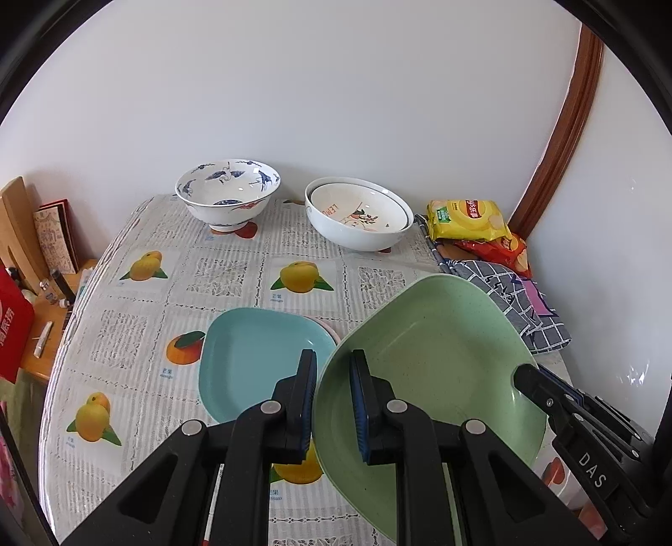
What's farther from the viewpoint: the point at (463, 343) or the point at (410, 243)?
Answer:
The point at (410, 243)
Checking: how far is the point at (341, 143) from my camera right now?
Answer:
Around 45.2 cm
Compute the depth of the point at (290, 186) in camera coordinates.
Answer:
Around 50.6 cm
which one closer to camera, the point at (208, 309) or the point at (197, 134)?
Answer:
The point at (208, 309)
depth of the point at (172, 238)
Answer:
Around 37.2 cm
